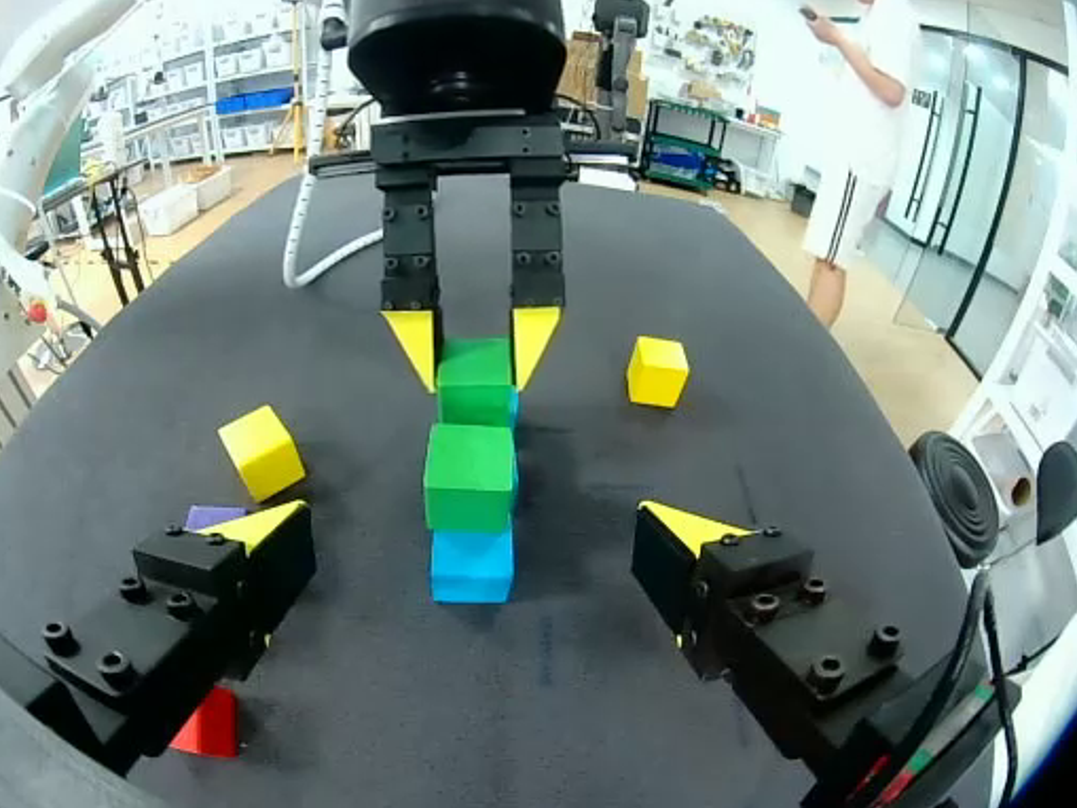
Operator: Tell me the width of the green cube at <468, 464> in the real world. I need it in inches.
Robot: Roughly 1.2 inches.
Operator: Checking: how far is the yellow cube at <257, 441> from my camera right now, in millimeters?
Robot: The depth is 185 millimeters.
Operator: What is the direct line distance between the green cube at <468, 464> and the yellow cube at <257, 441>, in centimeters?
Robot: roughly 10.6 centimeters
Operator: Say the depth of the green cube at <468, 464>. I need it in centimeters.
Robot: Looks like 15.1 centimeters.
